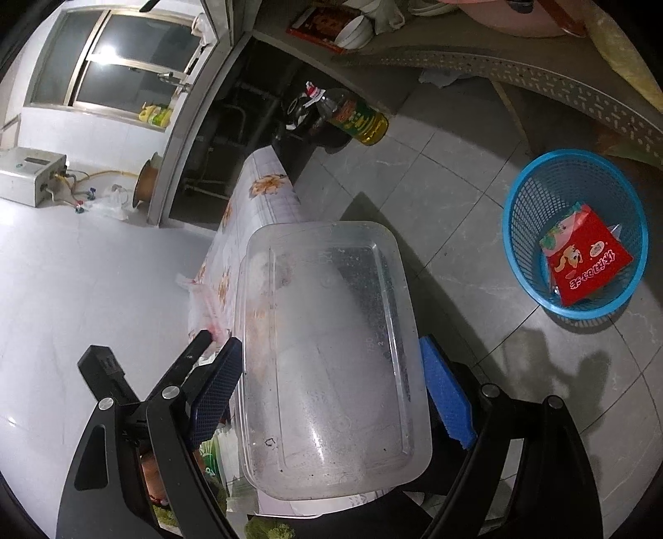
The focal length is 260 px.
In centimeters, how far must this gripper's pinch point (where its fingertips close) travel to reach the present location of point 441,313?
56.3

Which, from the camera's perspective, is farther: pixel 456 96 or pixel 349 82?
pixel 349 82

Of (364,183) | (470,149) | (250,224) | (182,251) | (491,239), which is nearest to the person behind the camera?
(250,224)

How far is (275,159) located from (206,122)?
2.344ft

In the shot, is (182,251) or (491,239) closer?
(491,239)

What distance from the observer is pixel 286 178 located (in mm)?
507

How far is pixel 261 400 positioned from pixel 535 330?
562 millimetres

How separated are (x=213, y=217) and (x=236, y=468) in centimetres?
138.1

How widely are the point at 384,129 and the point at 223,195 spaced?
1.150 m

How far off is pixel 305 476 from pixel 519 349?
549 mm

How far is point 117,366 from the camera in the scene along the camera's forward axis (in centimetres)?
21.1

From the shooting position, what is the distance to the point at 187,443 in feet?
0.161

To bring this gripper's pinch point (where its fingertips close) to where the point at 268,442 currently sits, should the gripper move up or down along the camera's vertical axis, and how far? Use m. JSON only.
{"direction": "down", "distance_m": 0.029}

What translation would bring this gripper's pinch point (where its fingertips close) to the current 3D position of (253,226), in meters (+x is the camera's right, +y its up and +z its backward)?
(-0.126, 0.116, -0.280)

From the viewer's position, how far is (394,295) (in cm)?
10.9

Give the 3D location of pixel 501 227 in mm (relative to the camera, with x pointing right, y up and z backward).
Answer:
(417, 113, -506)

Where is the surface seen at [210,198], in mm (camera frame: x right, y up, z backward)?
(-776, 499, -1507)

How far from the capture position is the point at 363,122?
0.874 metres

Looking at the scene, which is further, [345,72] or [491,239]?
[345,72]

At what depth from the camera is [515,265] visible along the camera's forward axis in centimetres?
29.3

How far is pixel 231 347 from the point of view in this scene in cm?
9.3

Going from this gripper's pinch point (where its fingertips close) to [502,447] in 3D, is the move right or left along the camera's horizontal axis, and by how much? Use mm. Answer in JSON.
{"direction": "right", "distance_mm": 41}

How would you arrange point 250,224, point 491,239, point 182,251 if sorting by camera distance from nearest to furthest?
point 250,224 < point 491,239 < point 182,251

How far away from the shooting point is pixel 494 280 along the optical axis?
0.505 metres

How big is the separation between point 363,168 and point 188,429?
3.561 feet

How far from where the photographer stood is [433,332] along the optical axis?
614 mm

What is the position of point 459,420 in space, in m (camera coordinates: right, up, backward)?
(0.040, -0.045, -0.061)
